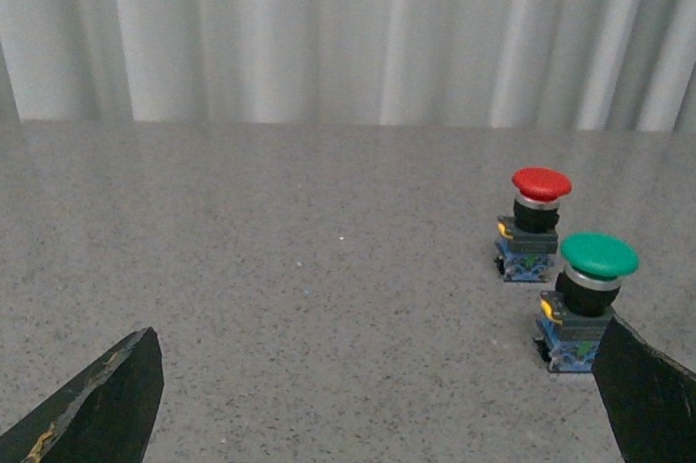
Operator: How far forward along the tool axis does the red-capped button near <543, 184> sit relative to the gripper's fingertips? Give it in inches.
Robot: Around 9.4 inches
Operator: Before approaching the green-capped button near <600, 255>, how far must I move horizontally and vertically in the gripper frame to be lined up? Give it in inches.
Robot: 5.3 inches to the right, 3.1 inches down
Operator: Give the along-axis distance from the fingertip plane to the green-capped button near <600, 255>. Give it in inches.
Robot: Around 6.0 inches
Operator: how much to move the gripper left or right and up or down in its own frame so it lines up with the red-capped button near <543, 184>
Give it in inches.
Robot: 5.4 inches to the right, 3.1 inches down
